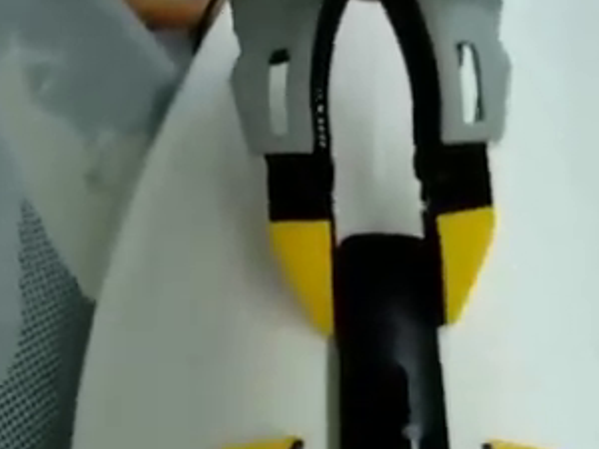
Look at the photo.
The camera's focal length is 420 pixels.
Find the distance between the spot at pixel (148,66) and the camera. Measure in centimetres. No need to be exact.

27 centimetres

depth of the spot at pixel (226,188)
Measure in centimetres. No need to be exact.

21 centimetres

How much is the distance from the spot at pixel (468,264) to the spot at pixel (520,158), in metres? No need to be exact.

0.10 metres

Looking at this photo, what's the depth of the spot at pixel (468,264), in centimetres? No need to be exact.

14 centimetres

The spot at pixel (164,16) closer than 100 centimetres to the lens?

yes

